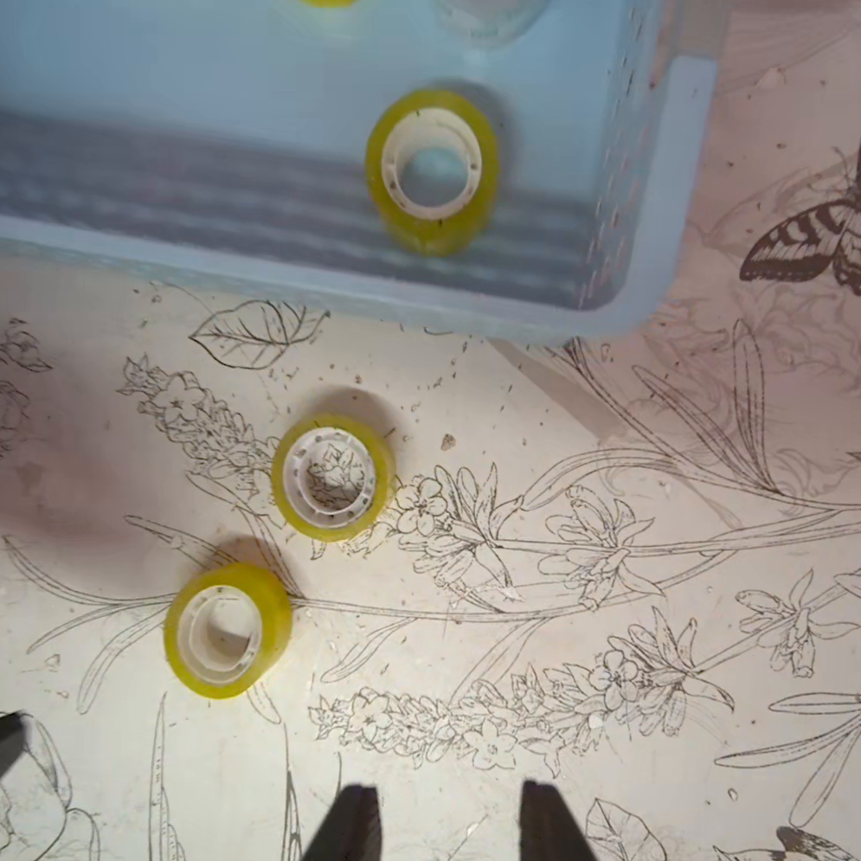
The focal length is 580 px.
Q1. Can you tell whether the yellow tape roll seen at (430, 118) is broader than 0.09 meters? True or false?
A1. False.

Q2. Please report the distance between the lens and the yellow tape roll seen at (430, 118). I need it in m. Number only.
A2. 0.21

